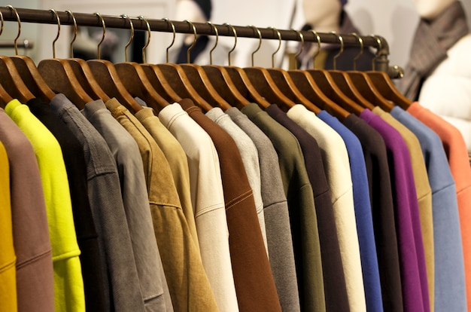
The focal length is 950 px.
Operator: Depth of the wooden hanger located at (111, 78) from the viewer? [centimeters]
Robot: 203 cm
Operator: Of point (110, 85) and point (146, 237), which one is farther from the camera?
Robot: point (110, 85)
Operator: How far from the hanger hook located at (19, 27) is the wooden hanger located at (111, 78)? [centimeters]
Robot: 22 cm
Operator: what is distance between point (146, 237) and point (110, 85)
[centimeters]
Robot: 44 cm
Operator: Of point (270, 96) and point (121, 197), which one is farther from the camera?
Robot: point (270, 96)
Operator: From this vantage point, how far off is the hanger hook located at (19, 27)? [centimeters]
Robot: 199 cm
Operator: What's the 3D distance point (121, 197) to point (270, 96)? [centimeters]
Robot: 63 cm
